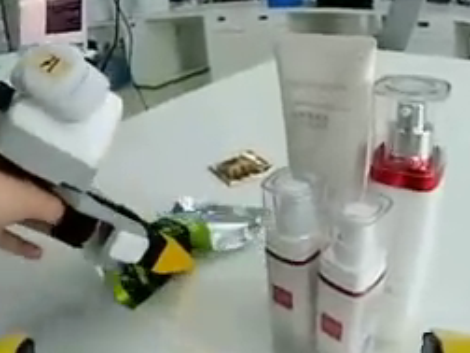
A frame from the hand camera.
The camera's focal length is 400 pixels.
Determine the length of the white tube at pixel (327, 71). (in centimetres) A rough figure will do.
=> around 9 centimetres
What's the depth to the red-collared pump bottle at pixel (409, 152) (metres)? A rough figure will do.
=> around 0.18 metres
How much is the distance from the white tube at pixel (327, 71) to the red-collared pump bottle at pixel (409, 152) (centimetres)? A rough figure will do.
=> around 6 centimetres
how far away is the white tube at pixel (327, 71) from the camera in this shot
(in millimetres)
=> around 200 millimetres
